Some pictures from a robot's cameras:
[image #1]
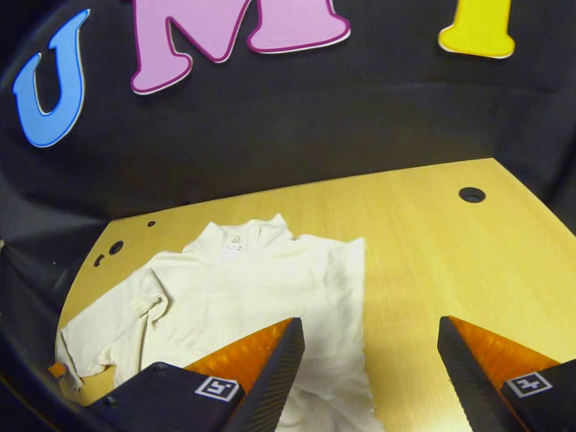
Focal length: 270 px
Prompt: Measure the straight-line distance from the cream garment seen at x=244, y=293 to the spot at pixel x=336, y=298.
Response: 13.0 cm

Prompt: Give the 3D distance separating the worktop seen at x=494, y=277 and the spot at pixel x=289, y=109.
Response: 43.0 cm

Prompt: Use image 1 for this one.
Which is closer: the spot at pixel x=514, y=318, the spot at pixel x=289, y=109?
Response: the spot at pixel x=514, y=318

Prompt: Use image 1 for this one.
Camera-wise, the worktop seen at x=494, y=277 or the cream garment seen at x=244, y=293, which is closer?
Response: the worktop

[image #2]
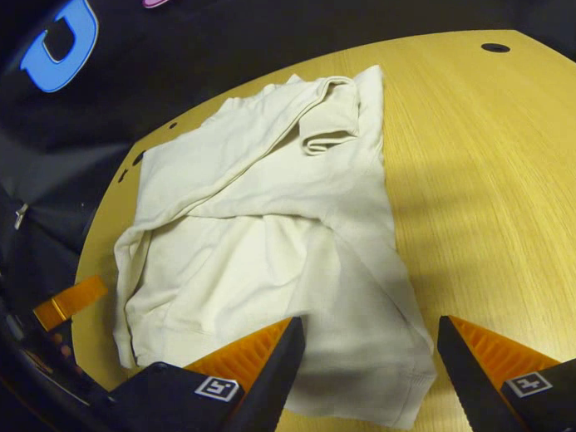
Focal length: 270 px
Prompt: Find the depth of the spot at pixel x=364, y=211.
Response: 20.2 cm

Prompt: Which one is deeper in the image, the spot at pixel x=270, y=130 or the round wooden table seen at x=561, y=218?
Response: the spot at pixel x=270, y=130

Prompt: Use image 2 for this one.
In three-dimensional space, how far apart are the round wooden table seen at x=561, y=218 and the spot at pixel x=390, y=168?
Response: 16.5 cm

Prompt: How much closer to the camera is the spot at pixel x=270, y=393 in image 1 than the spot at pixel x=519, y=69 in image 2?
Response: 13.5 cm

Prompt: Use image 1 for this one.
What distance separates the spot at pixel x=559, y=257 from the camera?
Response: 23.0 cm

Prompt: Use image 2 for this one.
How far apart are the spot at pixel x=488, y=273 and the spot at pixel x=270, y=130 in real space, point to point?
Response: 27.8 cm

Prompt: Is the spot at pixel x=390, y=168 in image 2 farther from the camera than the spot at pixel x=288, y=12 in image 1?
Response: no

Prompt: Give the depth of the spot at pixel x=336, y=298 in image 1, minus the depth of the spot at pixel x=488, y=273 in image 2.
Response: 16.8 cm

